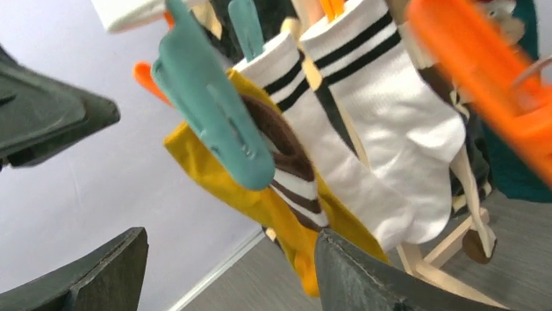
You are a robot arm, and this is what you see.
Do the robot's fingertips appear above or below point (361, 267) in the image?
Above.
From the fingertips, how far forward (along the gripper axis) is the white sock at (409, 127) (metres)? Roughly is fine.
0.18 metres.
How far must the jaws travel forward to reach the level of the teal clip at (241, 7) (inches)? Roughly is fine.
8 inches.
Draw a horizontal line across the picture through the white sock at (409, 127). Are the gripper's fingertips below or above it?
Below.
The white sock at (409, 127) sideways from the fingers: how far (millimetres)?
Right: 160 millimetres.
